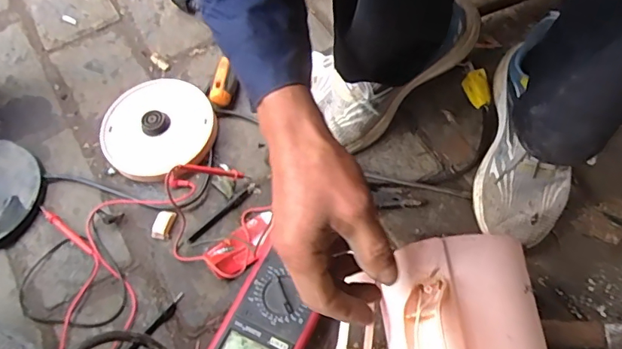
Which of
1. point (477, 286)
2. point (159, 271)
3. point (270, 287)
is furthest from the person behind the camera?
point (159, 271)

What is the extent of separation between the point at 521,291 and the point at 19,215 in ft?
1.892

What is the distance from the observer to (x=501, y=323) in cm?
37.2

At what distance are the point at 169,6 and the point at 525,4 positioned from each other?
55.1 cm

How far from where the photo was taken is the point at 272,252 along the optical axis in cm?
52.6

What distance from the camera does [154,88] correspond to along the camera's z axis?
0.678m

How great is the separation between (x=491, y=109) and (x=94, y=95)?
542 mm

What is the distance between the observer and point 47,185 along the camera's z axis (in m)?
0.618

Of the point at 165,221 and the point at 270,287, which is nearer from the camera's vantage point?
the point at 270,287

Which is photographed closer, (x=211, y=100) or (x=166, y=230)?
(x=166, y=230)

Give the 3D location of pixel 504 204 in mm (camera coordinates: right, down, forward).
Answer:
(221, 35, 525)

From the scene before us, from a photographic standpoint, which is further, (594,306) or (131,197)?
(131,197)

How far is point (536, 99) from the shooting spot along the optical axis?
437 mm

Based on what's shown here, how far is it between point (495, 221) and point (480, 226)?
2.6 cm

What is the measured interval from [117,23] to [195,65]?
0.152 m

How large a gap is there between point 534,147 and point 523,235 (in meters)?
0.119

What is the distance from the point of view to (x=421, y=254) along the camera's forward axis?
0.399m

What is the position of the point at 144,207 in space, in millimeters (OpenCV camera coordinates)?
(-202, 42, 590)

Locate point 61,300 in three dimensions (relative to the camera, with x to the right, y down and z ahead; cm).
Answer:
(-28.6, 14.6, 55.8)

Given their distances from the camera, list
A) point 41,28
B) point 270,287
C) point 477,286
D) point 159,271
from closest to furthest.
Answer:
point 477,286 < point 270,287 < point 159,271 < point 41,28

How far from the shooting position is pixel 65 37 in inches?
29.05

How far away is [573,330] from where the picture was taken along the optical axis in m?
0.487

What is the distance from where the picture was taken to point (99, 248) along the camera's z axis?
0.578m
